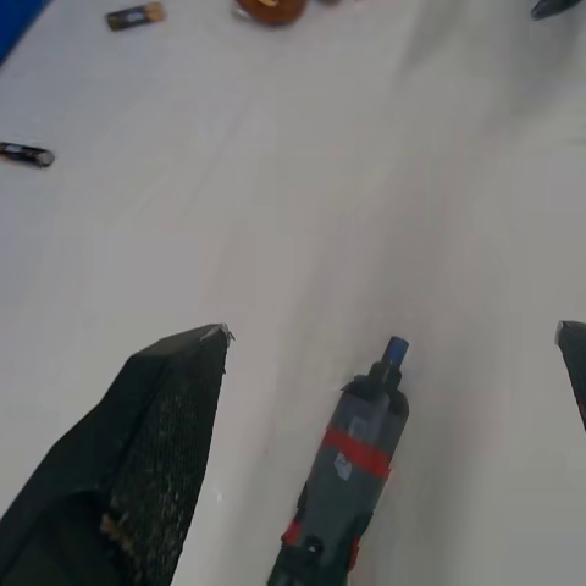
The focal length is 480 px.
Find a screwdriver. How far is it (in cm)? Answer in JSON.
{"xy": [350, 484], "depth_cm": 20.6}
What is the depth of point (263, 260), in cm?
29.1
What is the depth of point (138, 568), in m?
0.062
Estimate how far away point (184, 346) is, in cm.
8.5
